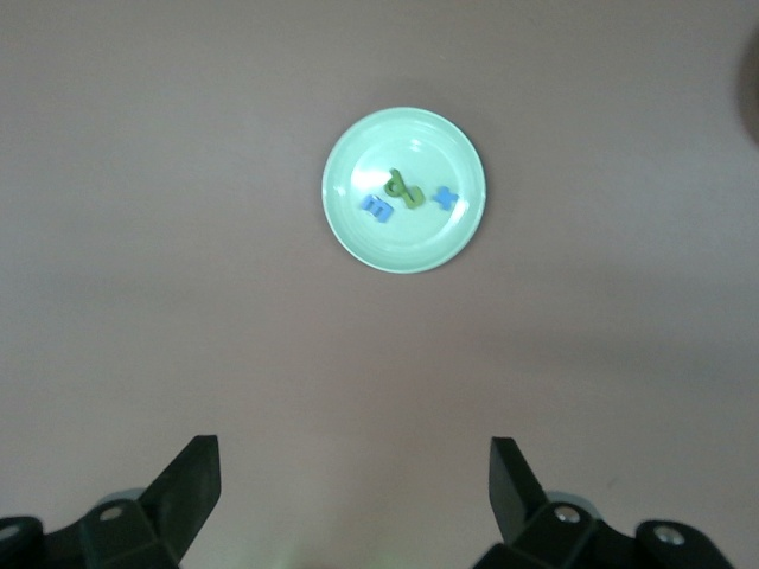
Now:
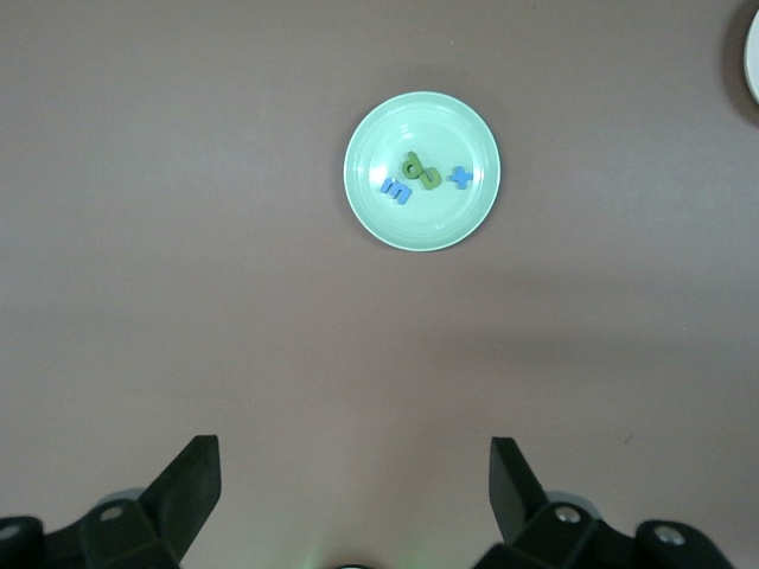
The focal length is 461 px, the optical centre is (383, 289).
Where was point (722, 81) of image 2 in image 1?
[737, 105]
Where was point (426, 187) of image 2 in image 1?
[408, 206]
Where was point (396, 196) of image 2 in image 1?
[377, 214]
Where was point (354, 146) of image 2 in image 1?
[335, 160]
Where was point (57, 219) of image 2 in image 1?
[48, 220]
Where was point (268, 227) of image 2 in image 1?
[248, 238]
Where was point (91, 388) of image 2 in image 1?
[76, 385]
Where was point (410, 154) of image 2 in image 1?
[393, 172]
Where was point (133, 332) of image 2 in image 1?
[116, 334]
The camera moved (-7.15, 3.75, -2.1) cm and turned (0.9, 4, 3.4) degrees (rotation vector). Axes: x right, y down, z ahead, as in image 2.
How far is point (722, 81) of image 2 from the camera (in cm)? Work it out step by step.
In image 1: (737, 105)
Lens distortion: small
Corrected for the turn = (737, 105) rotated by (-0.9, -4, -3.4) degrees = (676, 103)
Disparity in x = 676 - 722 = -46 px
Pixels from centre = 676 - 383 = 293 px
Depth = (focal length * move right - pixels from centre * move ahead) / disparity = (461 * (-7.15) - 293 * (-2.1)) / (-46) = (-3296.15 - (-615.3)) / (-46) = -2680.85 / (-46) = 58.3 cm
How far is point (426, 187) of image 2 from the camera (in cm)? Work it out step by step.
In image 1: (408, 206)
Lens distortion: small
Corrected for the turn = (408, 206) rotated by (-0.9, -4, -3.4) degrees = (371, 213)
Disparity in x = 371 - 426 = -55 px
Pixels from centre = 371 - 383 = -12 px
Depth = (focal length * move right - pixels from centre * move ahead) / disparity = (461 * (-7.15) - (-12) * (-2.1)) / (-55) = (-3296.15 - 25.2) / (-55) = -3321.35 / (-55) = 60.4 cm
